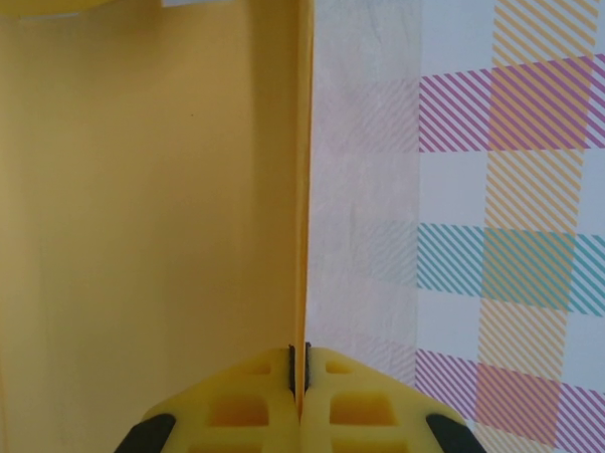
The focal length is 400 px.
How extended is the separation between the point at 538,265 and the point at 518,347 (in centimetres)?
10.4

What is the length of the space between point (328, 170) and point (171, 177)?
0.502 ft

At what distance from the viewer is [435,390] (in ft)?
1.765

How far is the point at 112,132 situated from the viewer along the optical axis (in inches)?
6.32

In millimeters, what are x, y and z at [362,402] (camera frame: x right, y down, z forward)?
(11, 32, 71)

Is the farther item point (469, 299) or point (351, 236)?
point (469, 299)

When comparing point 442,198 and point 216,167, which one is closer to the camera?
point 216,167

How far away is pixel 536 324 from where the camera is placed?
455 mm

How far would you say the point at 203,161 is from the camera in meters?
0.176

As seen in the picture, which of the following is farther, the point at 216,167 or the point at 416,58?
the point at 416,58

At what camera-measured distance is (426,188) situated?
1.592 ft

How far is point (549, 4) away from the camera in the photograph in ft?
1.261

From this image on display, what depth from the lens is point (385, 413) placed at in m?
0.068

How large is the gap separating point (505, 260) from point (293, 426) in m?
0.460

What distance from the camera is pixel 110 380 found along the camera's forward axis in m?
0.172

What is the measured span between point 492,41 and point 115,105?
40.5 centimetres

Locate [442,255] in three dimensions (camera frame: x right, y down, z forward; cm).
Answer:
(17.4, 3.6, 49.3)

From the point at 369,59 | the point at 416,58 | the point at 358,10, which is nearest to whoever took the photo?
the point at 358,10

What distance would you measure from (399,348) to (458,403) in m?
0.133

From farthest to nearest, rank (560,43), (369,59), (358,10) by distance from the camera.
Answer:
(560,43)
(369,59)
(358,10)

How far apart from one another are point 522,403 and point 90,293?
513 mm

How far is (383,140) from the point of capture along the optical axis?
0.388 metres

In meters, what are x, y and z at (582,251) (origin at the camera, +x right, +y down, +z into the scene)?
(0.292, 0.026, 0.416)
